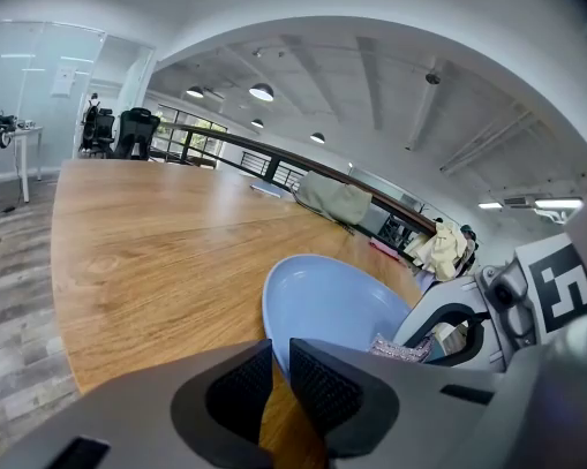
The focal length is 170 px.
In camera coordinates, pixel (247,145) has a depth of 1.268 meters.
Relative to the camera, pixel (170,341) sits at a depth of 0.095 meters.
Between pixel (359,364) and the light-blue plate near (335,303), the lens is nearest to pixel (359,364).
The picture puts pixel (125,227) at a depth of 0.174 meters.
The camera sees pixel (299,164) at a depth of 1.102 meters.
